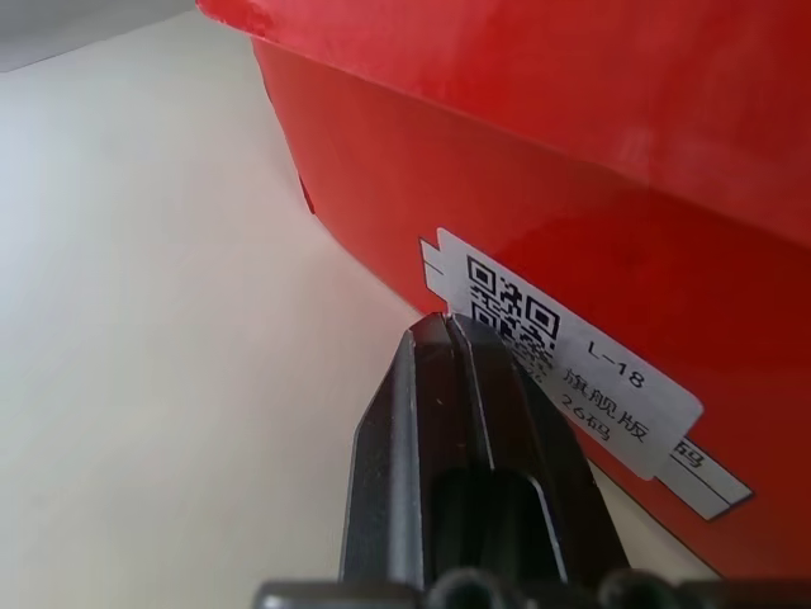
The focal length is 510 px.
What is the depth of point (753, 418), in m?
0.062
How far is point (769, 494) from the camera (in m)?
0.067
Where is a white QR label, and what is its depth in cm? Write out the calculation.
Location: (596, 382)
Edges: (426, 264), (678, 444)
Apparent size = sqrt((678 - 426)**2 + (444 - 264)**2) = 310 px
Physical size ~ 5.4 cm
Depth = focal length * physical size / apparent size = 510 * 5.4 / 310 = 8.9 cm
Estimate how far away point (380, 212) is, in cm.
10.6
